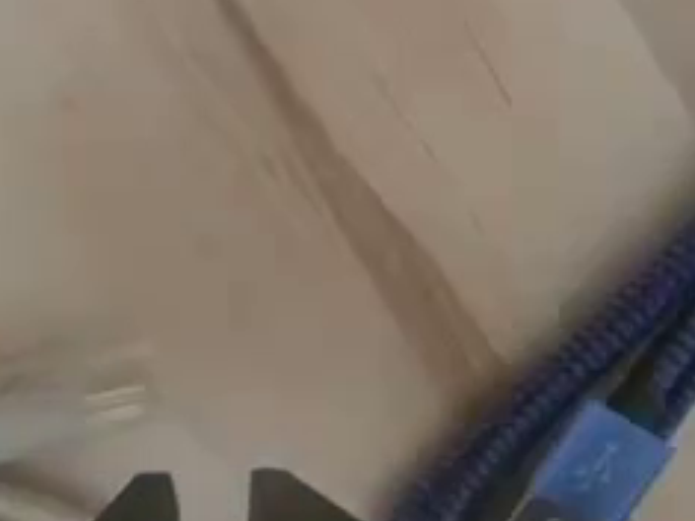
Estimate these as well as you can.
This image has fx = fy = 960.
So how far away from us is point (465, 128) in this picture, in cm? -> Looks like 16.1 cm.
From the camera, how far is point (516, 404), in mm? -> About 162 mm.
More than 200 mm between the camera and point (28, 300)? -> no
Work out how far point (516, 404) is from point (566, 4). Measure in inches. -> Roughly 2.4 in in a straight line.
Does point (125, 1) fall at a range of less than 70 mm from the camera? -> no
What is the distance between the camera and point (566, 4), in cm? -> The camera is 16.1 cm from point (566, 4).
